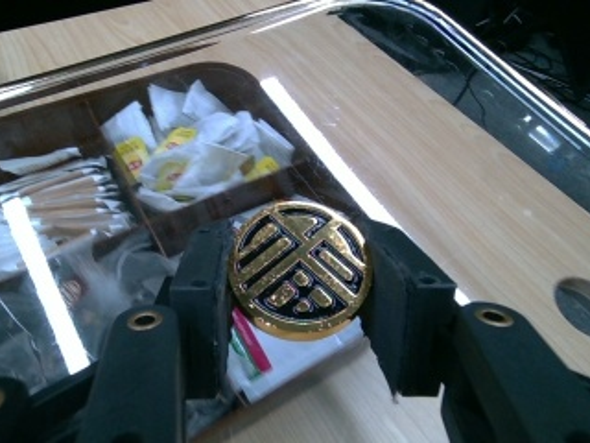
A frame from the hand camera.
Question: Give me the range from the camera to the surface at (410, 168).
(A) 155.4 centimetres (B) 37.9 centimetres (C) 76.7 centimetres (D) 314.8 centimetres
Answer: (B) 37.9 centimetres

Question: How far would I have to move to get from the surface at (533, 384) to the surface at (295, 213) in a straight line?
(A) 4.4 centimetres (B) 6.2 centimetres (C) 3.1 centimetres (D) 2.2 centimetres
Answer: (B) 6.2 centimetres

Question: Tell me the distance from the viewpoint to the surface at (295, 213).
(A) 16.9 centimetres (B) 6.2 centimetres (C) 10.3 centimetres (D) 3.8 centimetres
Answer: (C) 10.3 centimetres

